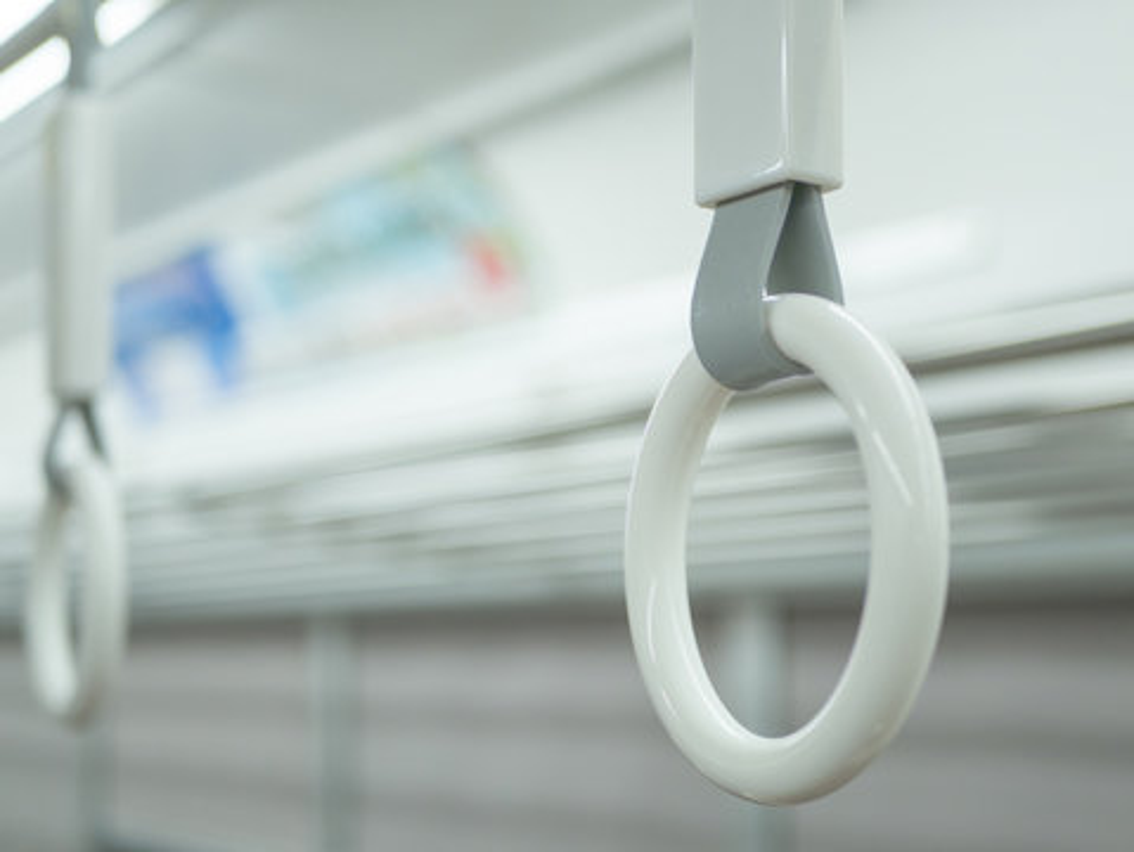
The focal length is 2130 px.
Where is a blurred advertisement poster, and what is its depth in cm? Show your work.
Location: (325, 285)
Opposite edges: (117, 360), (510, 223)
Size in the image = √((510 - 117)² + (360 - 223)²) = 416 px
Actual size ≈ 44.6 cm
Depth = focal length × actual size / size in the image = 2130 × 44.6 / 416 = 228.4 cm
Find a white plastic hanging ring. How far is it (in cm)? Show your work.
Location: (886, 590)
Opposite edges: (768, 803), (829, 301)
Size in the image = √((829 - 768)² + (803 - 301)²) = 506 px
Actual size ≈ 11.6 cm
Depth = focal length × actual size / size in the image = 2130 × 11.6 / 506 = 48.8 cm
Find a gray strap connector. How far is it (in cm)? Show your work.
Location: (758, 273)
Opposite edges: (720, 382), (796, 183)
Size in the image = √((796 - 720)² + (382 - 183)²) = 213 px
Actual size ≈ 5.1 cm
Depth = focal length × actual size / size in the image = 2130 × 5.1 / 213 = 51.0 cm
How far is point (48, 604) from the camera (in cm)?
88.6
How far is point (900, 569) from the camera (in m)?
0.476
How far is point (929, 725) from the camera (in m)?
1.461
